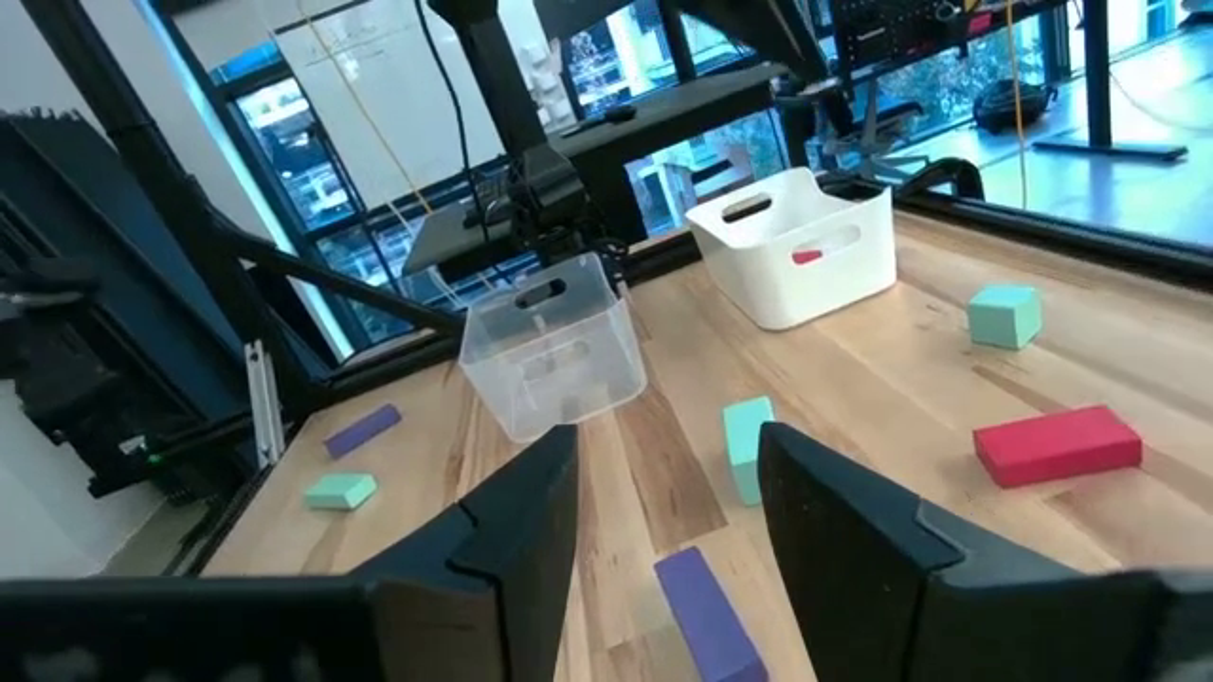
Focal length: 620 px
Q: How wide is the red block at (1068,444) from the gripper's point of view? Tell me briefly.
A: The red block at (1068,444) is approximately 0.033 m in width.
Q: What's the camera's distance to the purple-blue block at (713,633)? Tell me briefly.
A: The z-distance from the camera to the purple-blue block at (713,633) is 0.263 m.
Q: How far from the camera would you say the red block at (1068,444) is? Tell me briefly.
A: Along the camera's viewing axis, the red block at (1068,444) is 0.287 m out.
